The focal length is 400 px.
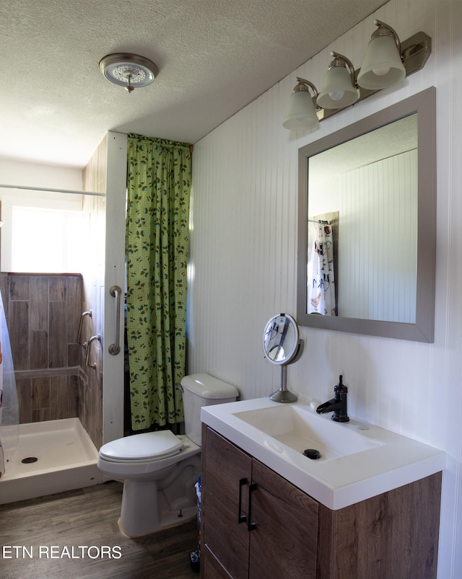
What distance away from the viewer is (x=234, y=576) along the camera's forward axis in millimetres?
1422

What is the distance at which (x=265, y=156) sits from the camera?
2107 mm

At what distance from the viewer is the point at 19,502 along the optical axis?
2.54 meters

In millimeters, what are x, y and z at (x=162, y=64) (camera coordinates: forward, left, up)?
(1860, 314, 1036)

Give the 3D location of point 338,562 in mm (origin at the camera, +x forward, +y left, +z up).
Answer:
(1010, -268, -683)

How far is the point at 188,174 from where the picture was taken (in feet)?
9.72

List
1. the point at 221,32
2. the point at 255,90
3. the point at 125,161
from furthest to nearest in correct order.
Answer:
the point at 125,161
the point at 255,90
the point at 221,32

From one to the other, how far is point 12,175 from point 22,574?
2.94 metres

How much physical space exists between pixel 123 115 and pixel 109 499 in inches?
94.8

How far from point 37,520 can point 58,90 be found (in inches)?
94.9

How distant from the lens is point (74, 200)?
3709 millimetres

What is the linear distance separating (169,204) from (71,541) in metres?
2.14

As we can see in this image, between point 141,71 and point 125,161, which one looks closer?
point 141,71

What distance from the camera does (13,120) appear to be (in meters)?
2.57

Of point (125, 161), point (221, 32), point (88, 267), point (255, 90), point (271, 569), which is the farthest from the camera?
point (88, 267)

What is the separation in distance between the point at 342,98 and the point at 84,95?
56.9 inches

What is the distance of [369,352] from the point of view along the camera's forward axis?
1.48 m

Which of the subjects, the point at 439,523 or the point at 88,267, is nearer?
the point at 439,523

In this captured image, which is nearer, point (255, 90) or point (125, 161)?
point (255, 90)

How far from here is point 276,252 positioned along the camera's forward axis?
2.01 metres

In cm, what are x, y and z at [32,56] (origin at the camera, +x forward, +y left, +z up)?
(181, 88, 104)

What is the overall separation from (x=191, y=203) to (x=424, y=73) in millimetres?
1910

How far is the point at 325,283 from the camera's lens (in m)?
1.68
